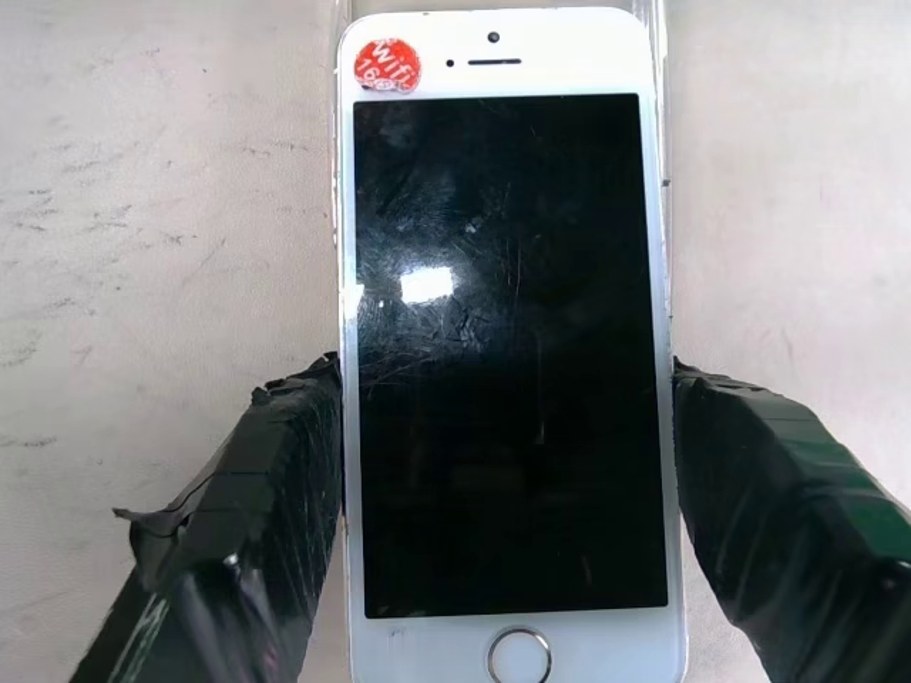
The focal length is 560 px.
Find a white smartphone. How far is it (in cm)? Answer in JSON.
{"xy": [506, 343], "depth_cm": 9.2}
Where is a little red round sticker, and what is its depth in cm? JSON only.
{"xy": [387, 64], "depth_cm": 9.5}
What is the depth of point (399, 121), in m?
0.095
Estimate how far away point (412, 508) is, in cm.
8.9
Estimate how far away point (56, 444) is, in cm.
9.6
